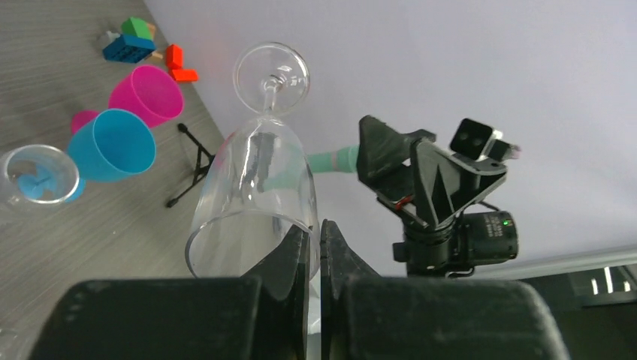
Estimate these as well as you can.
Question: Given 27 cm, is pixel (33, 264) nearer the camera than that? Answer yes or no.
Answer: no

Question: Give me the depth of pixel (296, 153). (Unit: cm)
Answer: ~17 cm

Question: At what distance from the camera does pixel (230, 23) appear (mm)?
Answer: ~725 mm

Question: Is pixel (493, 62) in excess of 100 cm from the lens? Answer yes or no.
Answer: no

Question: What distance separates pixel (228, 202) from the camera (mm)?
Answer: ~135 mm

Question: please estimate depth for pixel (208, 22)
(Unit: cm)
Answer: ~74 cm

